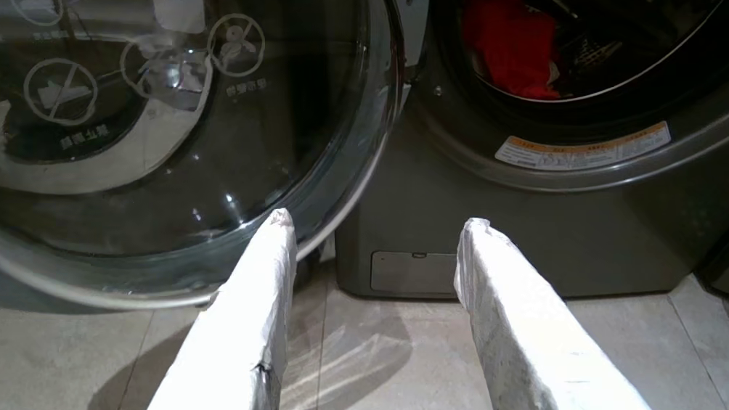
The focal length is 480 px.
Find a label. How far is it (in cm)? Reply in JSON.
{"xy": [529, 154], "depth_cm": 70.5}
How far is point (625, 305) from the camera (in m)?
0.919
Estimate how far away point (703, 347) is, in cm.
85.5
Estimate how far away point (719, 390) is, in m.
0.801
